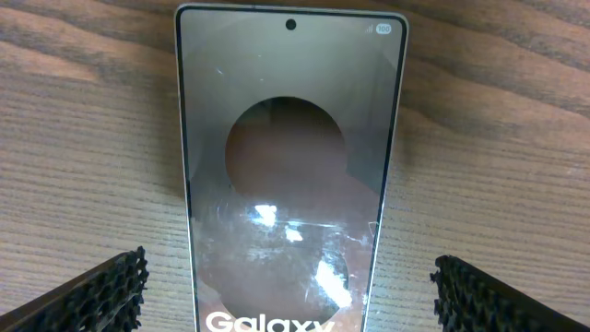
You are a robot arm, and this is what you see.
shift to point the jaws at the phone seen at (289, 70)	left by 0 cm / up by 6 cm
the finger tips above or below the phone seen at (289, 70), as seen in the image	below
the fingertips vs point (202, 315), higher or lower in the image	higher
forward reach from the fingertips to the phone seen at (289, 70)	3 cm
